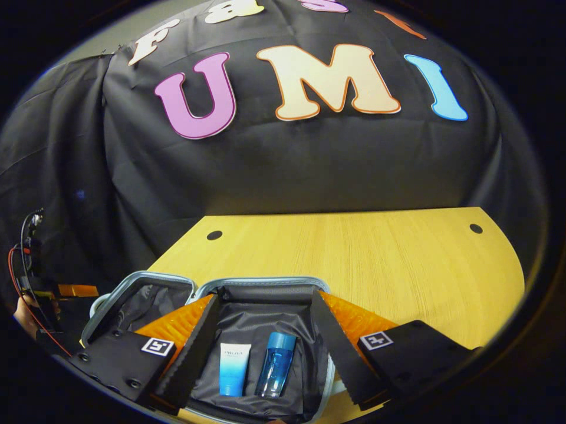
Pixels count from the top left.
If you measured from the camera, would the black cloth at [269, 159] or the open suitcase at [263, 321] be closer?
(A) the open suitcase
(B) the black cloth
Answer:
A
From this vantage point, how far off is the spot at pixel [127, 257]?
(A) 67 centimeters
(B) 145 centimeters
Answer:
A
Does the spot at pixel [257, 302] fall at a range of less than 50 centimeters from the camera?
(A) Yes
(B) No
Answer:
A
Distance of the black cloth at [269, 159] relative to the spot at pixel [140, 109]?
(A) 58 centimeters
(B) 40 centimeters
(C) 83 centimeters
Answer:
A
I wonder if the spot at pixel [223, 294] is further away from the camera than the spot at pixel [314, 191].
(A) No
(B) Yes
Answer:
A
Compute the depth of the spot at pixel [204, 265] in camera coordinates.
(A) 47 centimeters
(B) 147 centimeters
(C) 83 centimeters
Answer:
A
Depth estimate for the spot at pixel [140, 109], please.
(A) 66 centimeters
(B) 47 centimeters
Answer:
B
